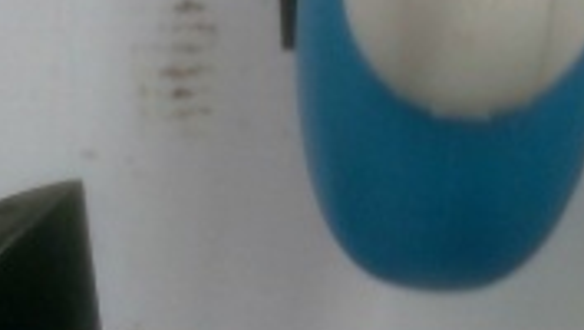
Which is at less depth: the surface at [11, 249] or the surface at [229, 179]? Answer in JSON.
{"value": "surface at [11, 249]"}
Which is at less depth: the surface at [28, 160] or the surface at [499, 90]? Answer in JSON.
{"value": "surface at [499, 90]"}
